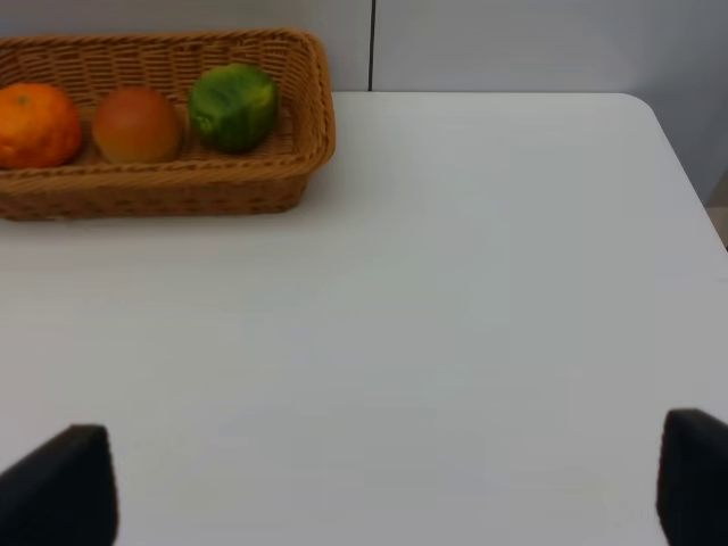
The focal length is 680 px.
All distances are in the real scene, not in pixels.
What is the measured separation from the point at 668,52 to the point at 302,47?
12.62 inches

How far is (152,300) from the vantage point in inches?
18.70

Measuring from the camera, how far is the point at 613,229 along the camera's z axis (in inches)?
20.94

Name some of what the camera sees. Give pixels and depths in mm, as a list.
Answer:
- light basket [170,191]: 494 mm

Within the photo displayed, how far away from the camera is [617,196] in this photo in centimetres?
55.7

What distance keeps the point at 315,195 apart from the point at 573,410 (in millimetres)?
258

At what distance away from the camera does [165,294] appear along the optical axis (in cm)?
47.9

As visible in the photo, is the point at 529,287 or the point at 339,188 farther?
the point at 339,188

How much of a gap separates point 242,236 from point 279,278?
0.053 m

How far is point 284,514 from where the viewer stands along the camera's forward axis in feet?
1.232

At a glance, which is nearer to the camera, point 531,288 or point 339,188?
point 531,288

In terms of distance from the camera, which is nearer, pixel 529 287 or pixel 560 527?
pixel 560 527

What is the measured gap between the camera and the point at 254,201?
0.518 metres

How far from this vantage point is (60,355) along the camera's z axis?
442 millimetres

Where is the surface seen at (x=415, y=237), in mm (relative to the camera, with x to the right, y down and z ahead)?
(42, -31, 523)

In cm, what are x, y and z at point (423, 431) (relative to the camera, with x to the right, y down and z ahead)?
(3.7, 9.2, 41.1)

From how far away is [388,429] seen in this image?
412 millimetres

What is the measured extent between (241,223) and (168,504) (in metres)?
0.225
